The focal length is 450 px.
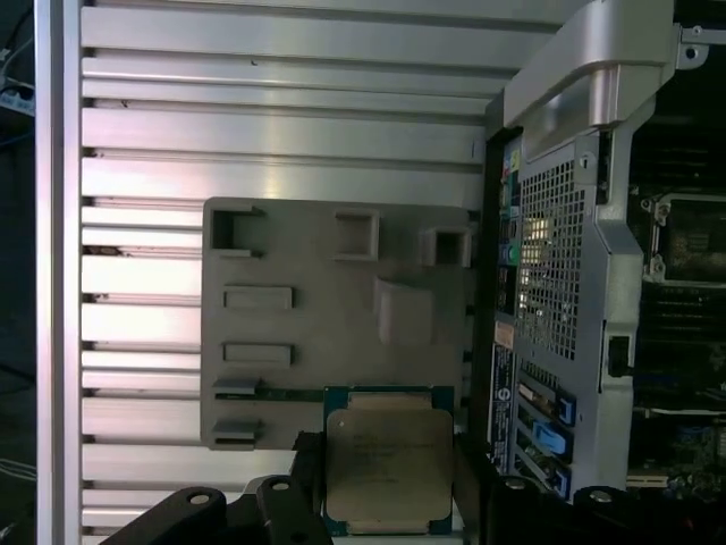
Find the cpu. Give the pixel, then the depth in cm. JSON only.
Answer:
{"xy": [388, 466], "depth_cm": 14.5}

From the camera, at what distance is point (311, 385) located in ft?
1.227

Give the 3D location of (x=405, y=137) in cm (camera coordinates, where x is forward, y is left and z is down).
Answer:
(37.1, -3.5, -11.6)

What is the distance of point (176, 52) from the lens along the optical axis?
36.1cm

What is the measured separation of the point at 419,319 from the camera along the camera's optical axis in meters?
0.234

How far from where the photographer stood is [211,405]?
370 mm

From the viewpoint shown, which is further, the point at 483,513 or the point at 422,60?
the point at 422,60

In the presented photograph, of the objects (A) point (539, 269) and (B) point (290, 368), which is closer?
(A) point (539, 269)

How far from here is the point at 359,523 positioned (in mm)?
146

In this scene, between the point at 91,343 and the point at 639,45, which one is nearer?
the point at 639,45

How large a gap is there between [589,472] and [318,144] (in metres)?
0.295

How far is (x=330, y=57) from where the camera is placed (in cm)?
36.6

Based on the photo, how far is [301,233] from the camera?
366 millimetres

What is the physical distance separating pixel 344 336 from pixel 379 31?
0.253 m

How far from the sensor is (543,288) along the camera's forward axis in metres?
0.282

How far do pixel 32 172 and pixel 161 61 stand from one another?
104.1 cm

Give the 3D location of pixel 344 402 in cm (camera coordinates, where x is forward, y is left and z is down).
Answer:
(14.8, 0.6, 4.1)

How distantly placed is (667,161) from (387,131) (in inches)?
9.01
